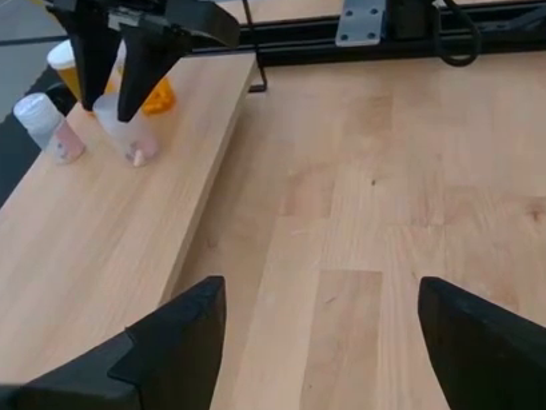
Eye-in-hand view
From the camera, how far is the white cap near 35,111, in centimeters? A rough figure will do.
37 cm.
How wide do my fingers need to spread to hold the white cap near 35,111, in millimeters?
31 mm.
